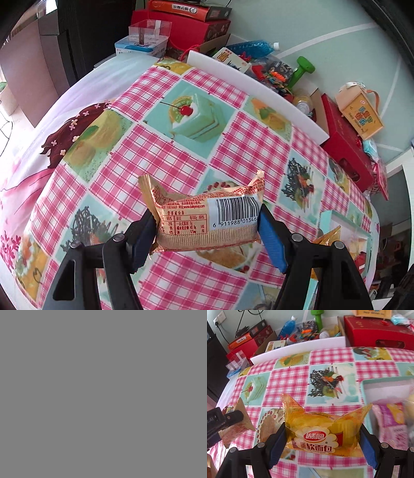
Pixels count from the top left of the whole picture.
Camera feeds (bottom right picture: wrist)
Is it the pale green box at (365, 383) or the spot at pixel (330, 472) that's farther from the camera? pale green box at (365, 383)
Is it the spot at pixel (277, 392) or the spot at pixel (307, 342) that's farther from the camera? spot at pixel (307, 342)
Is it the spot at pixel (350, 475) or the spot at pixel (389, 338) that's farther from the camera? spot at pixel (389, 338)
